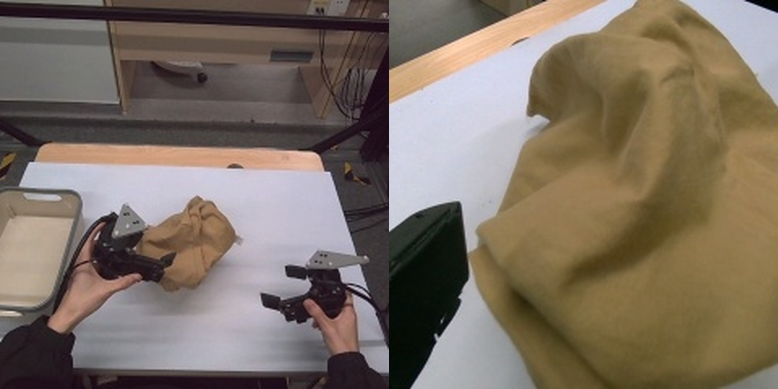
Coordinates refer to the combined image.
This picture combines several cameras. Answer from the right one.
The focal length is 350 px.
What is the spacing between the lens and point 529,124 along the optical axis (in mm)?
331

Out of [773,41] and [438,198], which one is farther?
[773,41]

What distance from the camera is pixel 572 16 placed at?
1.472 ft

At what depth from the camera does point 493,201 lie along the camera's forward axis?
0.28m

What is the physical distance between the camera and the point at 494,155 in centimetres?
30.9

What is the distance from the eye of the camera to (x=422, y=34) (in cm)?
162.7

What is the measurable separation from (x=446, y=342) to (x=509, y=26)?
0.41 metres

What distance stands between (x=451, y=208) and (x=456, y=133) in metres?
0.26

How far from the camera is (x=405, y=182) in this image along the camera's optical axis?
29.4cm

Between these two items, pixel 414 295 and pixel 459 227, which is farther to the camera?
pixel 459 227

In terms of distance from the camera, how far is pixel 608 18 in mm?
443

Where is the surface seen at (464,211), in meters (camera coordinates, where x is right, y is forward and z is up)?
(-0.092, 0.274, -0.013)

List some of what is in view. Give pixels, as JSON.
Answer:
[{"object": "cloth", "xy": [650, 201]}]

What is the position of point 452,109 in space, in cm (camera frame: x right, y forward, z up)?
(-12.8, 34.8, 8.4)

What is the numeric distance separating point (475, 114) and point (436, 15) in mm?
1725

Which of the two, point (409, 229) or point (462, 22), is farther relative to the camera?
point (462, 22)

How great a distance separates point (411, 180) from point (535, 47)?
215 mm

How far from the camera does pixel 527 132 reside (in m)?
0.32
